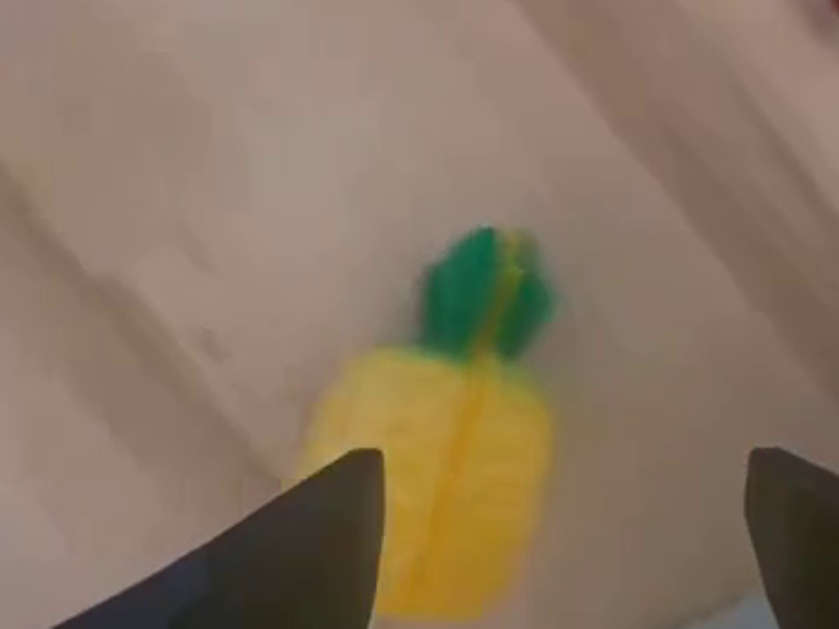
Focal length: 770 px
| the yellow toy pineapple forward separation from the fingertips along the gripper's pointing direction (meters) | 0.024 |
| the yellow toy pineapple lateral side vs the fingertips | left |
